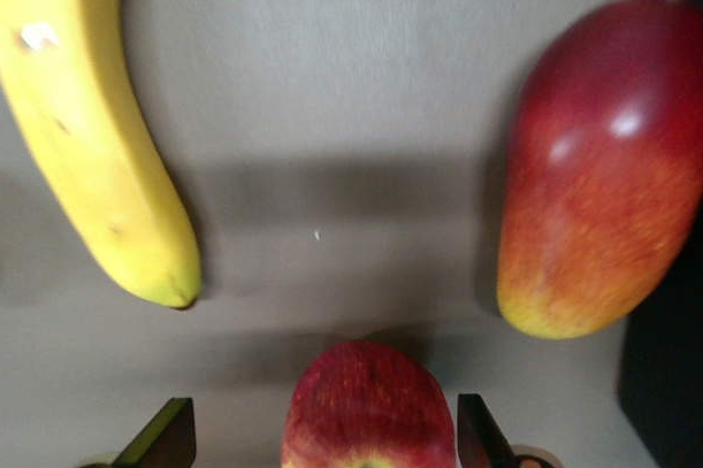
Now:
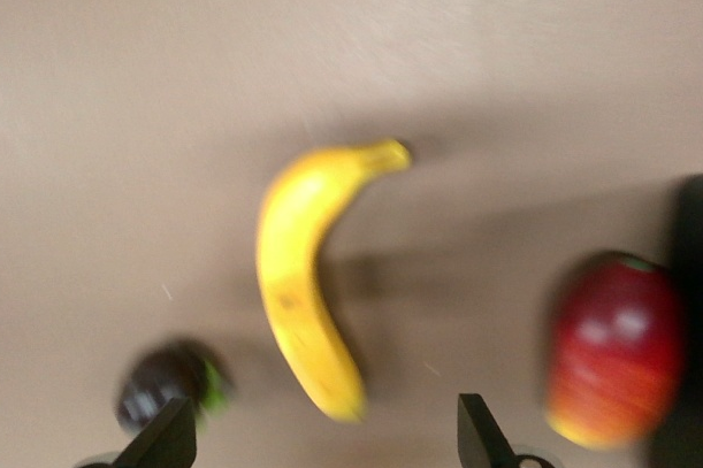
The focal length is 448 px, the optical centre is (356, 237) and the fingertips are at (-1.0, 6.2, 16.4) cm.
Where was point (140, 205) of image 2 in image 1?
out of view
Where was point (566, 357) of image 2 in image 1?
[543, 170]
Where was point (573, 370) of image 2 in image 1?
[555, 192]
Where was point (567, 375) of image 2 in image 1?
[545, 203]
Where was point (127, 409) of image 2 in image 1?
out of view
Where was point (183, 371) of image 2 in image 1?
out of view
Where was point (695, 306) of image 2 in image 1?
out of view
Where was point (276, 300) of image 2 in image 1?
[5, 34]
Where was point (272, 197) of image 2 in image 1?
out of view
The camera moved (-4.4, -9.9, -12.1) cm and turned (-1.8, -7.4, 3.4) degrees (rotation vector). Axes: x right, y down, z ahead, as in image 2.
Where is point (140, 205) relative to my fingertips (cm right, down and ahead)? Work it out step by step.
Match in image 1: out of view, so can't triangulate
Estimated depth ≈ 29.3 cm
Right of the camera ≈ -14.3 cm
Down from the camera ≈ -2.1 cm
Offset = (right, down, depth) − fingertips = (-14.3, -2.1, 29.3) − (-1.0, 6.2, 16.4) = (-13.3, -8.3, 12.9) cm
Would closing now pinch that exact spot? no
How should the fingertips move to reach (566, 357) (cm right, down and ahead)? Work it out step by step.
Match in image 1: (543, 170)
Lens distortion: small
Without the rotation = (543, 170) rotated by (1.8, 7.4, -3.4) degrees = (611, 137)
Parallax in y = 137 − 357 = -220 px
Pixels from centre = 137 − 237 = -100 px
Depth = (focal length × move down − pixels from centre × move ahead) ÷ parallax = (448 × (-9.9) − (-100) × (-12.1)) ÷ (-220) = (-4435.2 − 1210) ÷ (-220) = -5645.2 ÷ (-220) = 25.7 cm
Right of the camera ≈ 12.2 cm
Down from the camera ≈ 6.9 cm
Offset = (right, down, depth) − fingertips = (12.2, 6.9, 25.7) − (-1.0, 6.2, 16.4) = (13.2, 0.7, 9.3) cm
Would closing now pinch that exact spot? no
